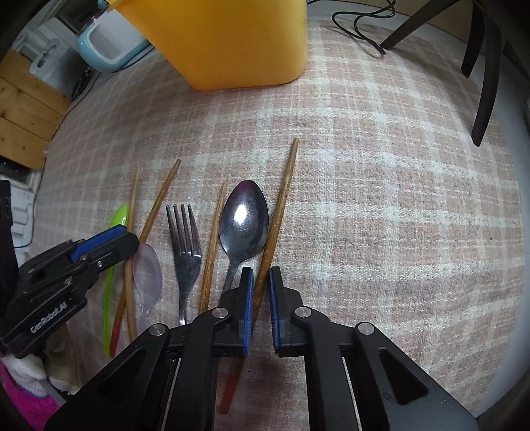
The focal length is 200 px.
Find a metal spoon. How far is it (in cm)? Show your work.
Pixel: (243, 225)
Endpoints: (219, 235), (267, 235)
Apparent size = 267 − 219 = 48 px
Actual size ≈ 3.2 cm
Distance from the camera = focal length × actual size ÷ apparent size = 200 × 3.2 ÷ 48 = 13.3 cm
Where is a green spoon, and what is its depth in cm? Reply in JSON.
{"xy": [120, 216], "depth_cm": 16.1}
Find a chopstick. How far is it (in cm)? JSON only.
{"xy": [236, 367], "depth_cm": 12.1}
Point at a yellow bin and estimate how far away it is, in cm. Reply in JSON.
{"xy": [254, 53], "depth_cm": 11.4}
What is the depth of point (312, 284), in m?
0.121
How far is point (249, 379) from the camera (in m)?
0.117
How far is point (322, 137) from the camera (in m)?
0.137
